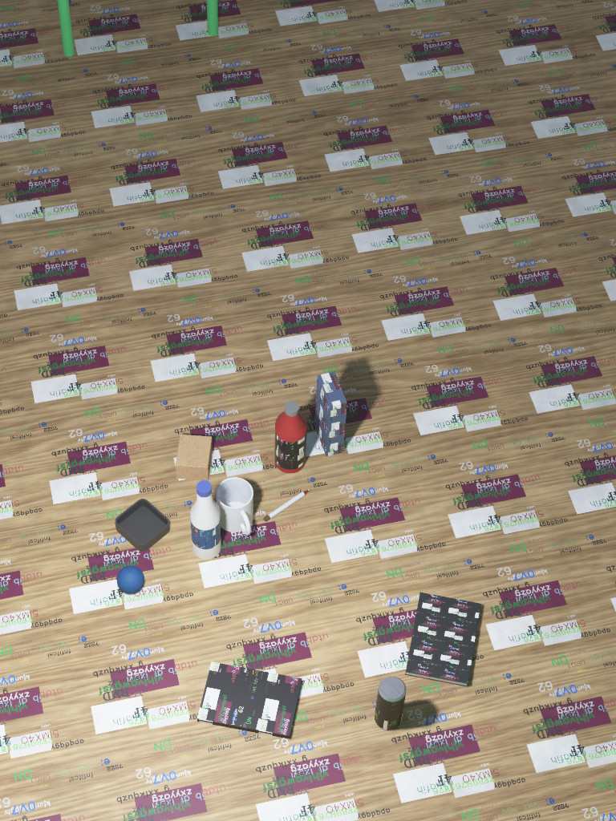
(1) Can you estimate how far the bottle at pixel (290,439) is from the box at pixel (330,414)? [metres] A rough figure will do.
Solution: 0.1
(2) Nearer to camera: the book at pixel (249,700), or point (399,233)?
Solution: book at pixel (249,700)
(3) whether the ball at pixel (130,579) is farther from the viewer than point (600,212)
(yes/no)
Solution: No.
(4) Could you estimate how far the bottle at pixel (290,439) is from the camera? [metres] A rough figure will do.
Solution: 3.5
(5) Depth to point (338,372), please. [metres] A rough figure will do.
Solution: 3.8
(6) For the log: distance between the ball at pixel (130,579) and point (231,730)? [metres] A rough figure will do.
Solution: 0.4
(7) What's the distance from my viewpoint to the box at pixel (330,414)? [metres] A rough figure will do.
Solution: 3.5
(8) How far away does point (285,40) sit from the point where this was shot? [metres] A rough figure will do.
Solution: 4.4
